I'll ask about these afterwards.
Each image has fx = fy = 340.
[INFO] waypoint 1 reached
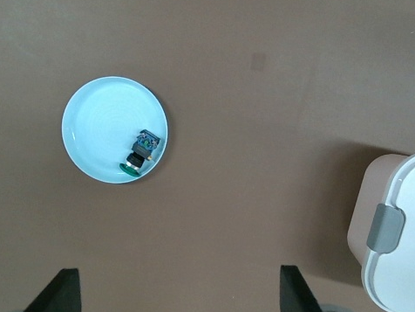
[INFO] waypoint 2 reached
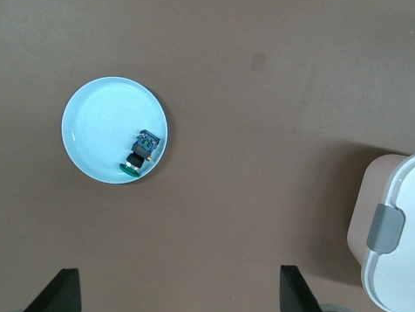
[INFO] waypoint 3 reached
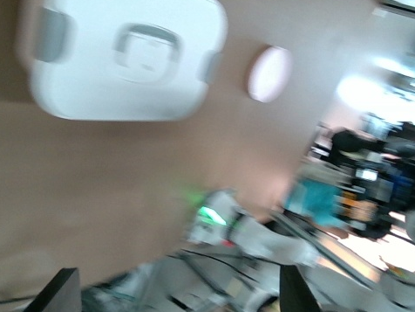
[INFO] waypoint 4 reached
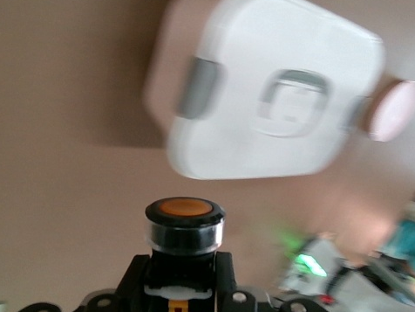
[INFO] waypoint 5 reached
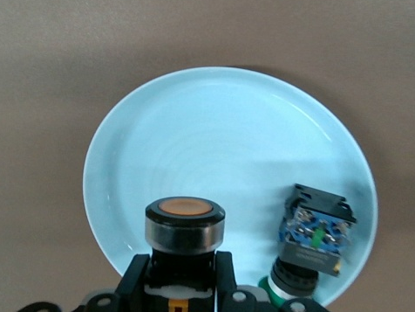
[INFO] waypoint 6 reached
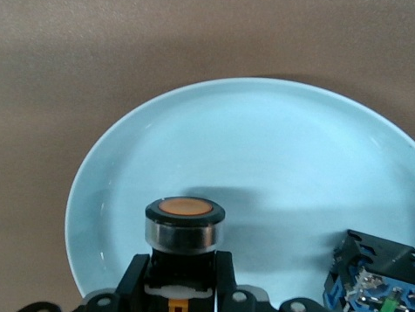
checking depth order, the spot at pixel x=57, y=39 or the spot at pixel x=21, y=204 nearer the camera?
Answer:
The spot at pixel x=57, y=39
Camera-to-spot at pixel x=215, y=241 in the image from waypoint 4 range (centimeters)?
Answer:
14.3 cm
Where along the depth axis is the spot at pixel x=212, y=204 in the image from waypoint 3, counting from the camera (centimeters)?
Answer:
125.3 cm
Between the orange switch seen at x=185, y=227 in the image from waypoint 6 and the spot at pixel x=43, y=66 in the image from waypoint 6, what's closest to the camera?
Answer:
The orange switch seen at x=185, y=227 in the image from waypoint 6
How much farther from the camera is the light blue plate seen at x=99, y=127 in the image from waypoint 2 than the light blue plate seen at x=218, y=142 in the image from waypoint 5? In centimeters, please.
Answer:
38.1 cm
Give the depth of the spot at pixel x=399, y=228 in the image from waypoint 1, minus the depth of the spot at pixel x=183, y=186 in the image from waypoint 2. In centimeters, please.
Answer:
-15.8 cm
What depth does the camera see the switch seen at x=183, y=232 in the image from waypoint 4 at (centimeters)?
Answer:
13.5 cm
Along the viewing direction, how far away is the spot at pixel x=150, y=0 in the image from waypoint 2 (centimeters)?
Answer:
56.1 cm
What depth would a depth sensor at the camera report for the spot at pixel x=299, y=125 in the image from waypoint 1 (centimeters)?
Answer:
59.0 cm
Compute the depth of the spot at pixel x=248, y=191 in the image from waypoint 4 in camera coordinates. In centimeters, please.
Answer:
77.9 cm
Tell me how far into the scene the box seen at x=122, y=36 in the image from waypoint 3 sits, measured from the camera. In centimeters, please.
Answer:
49.4 cm
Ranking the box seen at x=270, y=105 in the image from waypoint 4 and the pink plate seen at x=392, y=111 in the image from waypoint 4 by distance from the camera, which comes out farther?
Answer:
The pink plate
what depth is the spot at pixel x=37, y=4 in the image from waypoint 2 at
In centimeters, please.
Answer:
56.6 cm
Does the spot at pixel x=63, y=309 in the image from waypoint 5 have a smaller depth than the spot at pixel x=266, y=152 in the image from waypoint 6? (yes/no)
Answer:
No
